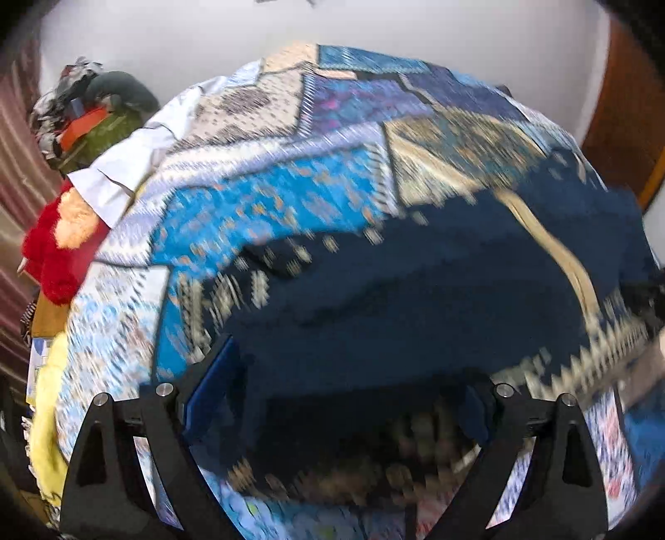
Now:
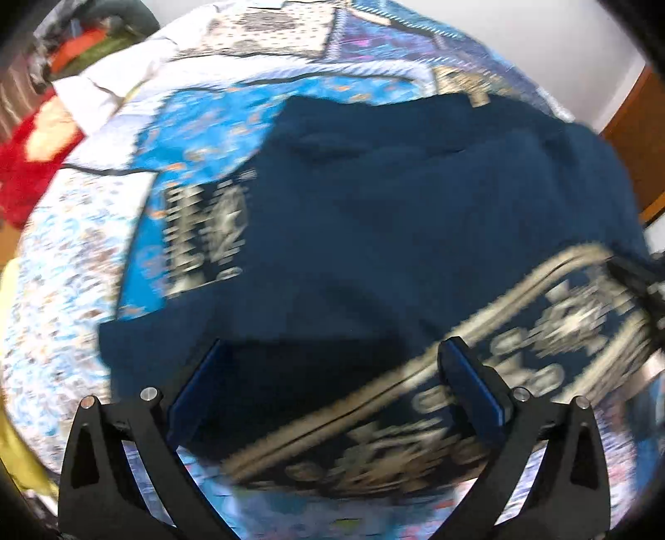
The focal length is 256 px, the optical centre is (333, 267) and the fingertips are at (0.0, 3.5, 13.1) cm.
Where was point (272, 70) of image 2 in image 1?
[250, 159]
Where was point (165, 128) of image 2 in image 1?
[171, 228]
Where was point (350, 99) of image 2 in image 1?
[314, 181]
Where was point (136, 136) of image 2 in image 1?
[149, 235]
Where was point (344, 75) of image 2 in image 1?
[306, 156]
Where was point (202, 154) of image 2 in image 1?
[204, 248]
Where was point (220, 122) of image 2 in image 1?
[214, 218]
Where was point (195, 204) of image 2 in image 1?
[203, 290]
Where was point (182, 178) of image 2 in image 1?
[191, 271]
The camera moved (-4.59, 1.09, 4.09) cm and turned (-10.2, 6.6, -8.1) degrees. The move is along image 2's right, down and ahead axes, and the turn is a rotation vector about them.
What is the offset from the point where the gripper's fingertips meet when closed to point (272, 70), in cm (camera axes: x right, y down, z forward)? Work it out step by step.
In image 1: (250, 159)
Lens distortion: too large to triangulate
Depth ≈ 19.7 cm
Right of the camera ≈ -6.2 cm
Down from the camera ≈ -20.0 cm
From the fingertips = (right, down, depth) − fingertips = (-6.2, -20.0, 19.7) − (0.0, 3.5, 13.1) = (-6.2, -23.5, 6.6) cm
Between the fingers? no
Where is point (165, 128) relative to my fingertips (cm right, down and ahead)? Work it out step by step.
In image 1: (171, 228)
Lens distortion: too large to triangulate
Depth ≈ 16.3 cm
Right of the camera ≈ -14.6 cm
Down from the camera ≈ -12.1 cm
From the fingertips = (right, down, depth) − fingertips = (-14.6, -12.1, 16.3) − (0.0, 3.5, 13.1) = (-14.6, -15.6, 3.2) cm
Between the fingers? no
